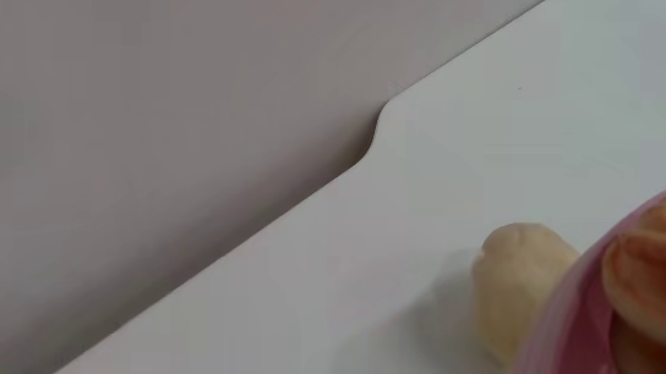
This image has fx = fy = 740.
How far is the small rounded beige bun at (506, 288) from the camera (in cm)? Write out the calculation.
Actual size ≈ 5.7 cm
Edges: (478, 335), (545, 226)
Size in pixels = sqrt((545 - 478)^2 + (335 - 226)^2) = 128 px
Distance from the camera = focal length * actual size / size in pixels = 740 * 5.7 / 128 = 33.0 cm
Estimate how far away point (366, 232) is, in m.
0.393
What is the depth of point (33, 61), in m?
0.259
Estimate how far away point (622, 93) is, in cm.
49.4
